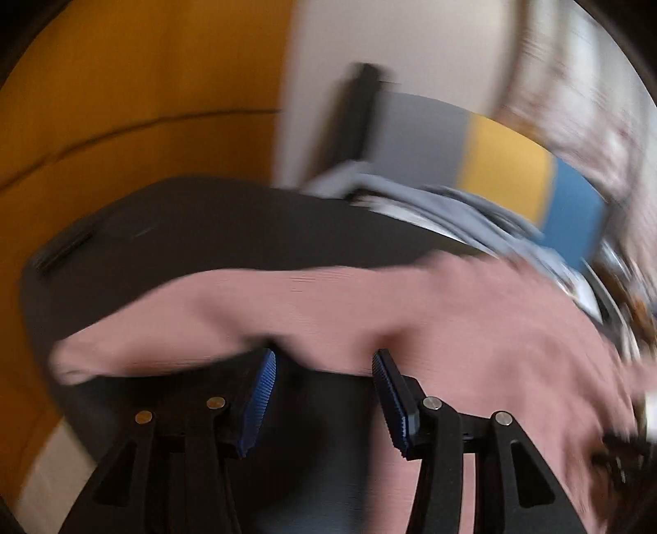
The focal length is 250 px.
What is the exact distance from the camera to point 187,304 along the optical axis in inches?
8.36

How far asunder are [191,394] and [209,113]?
0.911 m

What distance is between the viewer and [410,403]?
0.075 metres

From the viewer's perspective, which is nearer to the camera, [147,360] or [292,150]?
[147,360]

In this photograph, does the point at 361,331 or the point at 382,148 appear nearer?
the point at 361,331

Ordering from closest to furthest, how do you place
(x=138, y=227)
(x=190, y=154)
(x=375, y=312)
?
(x=375, y=312), (x=138, y=227), (x=190, y=154)

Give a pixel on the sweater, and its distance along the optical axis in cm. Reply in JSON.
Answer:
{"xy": [472, 321], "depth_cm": 24.6}

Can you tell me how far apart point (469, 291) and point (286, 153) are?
130.5 cm

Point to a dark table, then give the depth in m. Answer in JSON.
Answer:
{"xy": [205, 222], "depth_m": 0.371}

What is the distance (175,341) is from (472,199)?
36.55 inches

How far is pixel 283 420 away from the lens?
164 millimetres

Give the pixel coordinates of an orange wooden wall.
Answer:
(123, 103)

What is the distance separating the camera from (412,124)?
2.570 feet

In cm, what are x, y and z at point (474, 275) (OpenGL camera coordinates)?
(21.3, 1.4, -30.8)

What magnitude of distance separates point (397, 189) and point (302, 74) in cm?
88.6

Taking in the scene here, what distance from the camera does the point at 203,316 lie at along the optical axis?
0.209 metres

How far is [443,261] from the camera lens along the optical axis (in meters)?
0.326

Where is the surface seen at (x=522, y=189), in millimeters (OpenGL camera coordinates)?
(784, 379, -701)

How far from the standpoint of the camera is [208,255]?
307mm

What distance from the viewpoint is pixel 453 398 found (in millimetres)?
177
